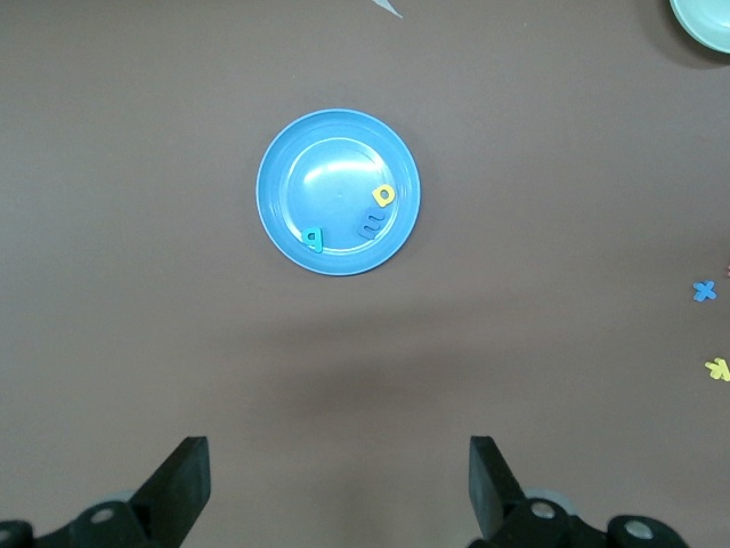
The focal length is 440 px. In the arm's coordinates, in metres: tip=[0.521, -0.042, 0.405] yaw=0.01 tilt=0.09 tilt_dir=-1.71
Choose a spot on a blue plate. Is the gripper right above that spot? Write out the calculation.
Blue plate: at (338, 187)
Going straight down, the gripper lands at: (364, 271)
Offset right in the image ≈ -0.031 m
Offset up in the image ≈ 0.106 m
Image right, in the arm's axes = (cos(yaw), sin(yaw)) = (cos(0.01), sin(0.01)) = (1.000, 0.010)
Image up, in the arm's axes = (-sin(yaw), cos(yaw)) = (-0.010, 1.000)
Move = offset right · image right + offset up · image up = -0.031 · (1.000, 0.010) + 0.106 · (-0.010, 1.000) = (-0.032, 0.106) m
New position = tip + move = (0.521, -0.042) + (-0.032, 0.106) = (0.489, 0.064) m
Length of the move = √((-0.032)² + 0.106²) = 0.111 m
Lined up (within 0.02 m)? 0.111 ≥ 0.02, so no
